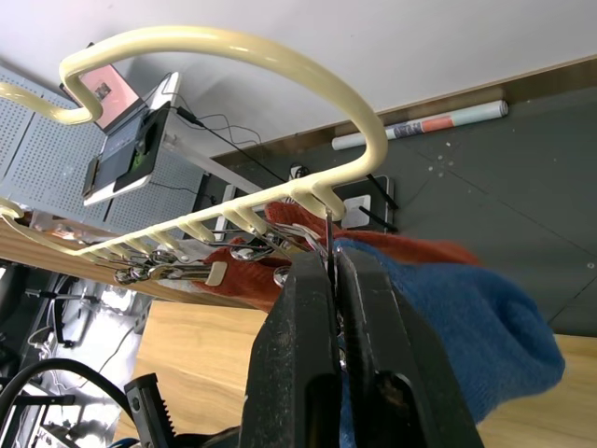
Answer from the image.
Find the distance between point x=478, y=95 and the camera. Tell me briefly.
That's 104.6 centimeters.

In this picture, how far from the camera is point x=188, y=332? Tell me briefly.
About 56.8 centimeters.

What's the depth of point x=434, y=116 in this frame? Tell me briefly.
Maybe 114.5 centimeters.

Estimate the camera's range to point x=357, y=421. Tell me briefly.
Point x=357, y=421 sits about 6.3 centimeters away.

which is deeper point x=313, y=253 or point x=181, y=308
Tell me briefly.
Point x=181, y=308 is farther.

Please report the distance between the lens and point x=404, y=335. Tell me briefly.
6.5 centimeters from the camera.

